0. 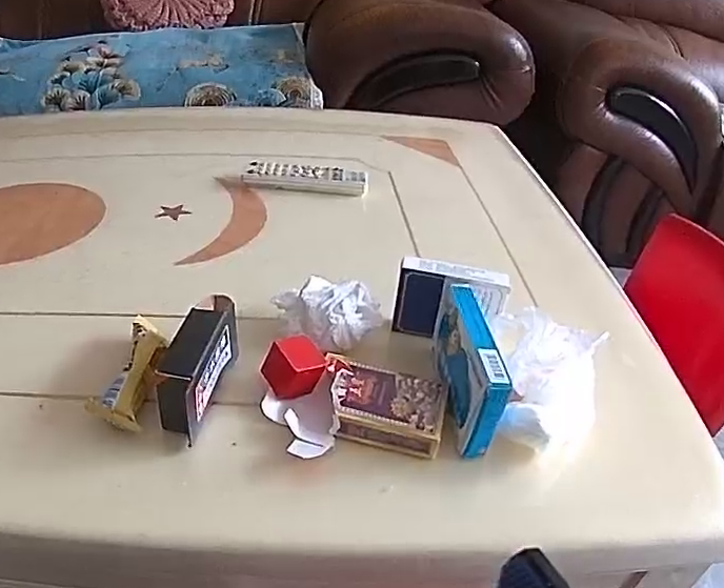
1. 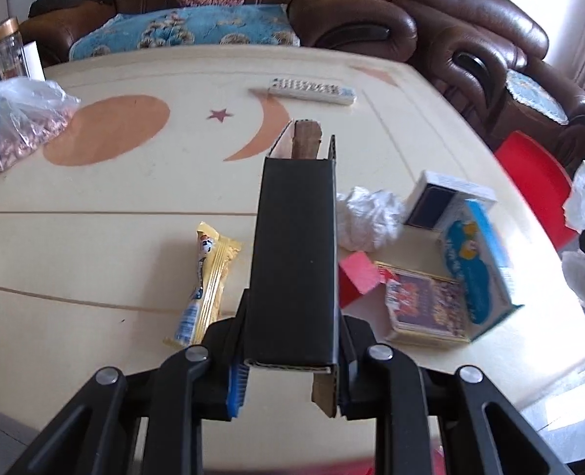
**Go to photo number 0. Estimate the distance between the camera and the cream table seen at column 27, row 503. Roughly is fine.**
Approx. 34 cm

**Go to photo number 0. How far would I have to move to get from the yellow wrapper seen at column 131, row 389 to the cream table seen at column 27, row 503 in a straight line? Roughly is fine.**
Approx. 10 cm

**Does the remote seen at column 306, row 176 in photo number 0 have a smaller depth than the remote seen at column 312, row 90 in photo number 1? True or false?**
False

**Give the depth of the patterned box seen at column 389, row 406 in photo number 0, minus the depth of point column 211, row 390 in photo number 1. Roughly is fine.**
36 cm

